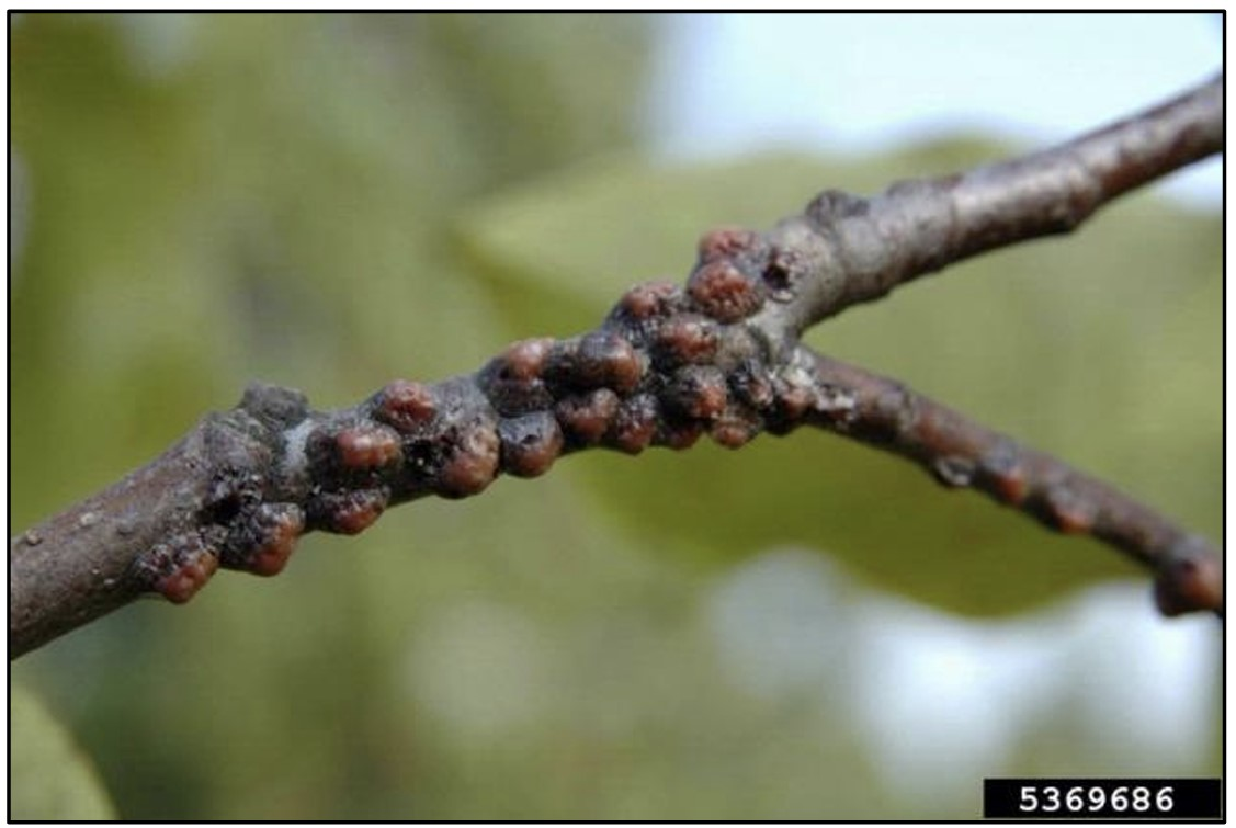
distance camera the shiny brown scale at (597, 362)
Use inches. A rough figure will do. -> 5 in
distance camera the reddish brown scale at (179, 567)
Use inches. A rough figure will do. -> 4 in
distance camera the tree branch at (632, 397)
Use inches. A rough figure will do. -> 5 in
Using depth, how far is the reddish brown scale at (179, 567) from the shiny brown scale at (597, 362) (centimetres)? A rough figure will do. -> 2 cm
